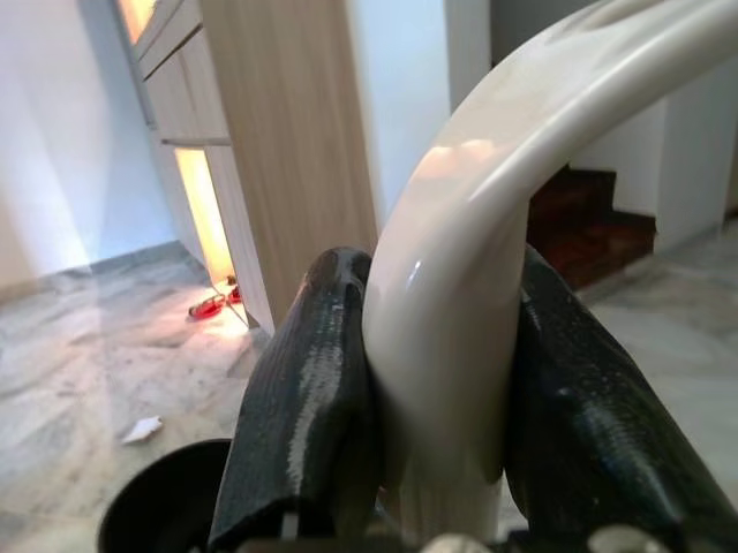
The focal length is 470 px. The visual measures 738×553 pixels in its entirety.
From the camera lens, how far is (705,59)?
0.257 feet

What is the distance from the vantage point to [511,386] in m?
0.064

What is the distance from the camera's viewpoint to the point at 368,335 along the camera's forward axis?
0.216 feet

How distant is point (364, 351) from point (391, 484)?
2.0 cm

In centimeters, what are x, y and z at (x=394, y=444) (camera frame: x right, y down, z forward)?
(0.3, 2.5, 6.6)

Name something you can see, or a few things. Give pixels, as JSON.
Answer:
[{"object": "dustpan handle", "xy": [484, 289]}]

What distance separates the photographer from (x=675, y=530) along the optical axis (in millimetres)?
78

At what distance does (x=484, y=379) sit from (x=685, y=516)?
1.83 inches

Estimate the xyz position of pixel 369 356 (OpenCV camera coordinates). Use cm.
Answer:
(0.0, 1.2, 6.5)

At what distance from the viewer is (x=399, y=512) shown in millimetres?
69

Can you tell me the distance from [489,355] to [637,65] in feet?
0.188

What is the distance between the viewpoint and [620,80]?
80mm

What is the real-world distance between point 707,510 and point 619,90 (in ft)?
0.237

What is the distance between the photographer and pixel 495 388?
63mm

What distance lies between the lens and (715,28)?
0.235ft
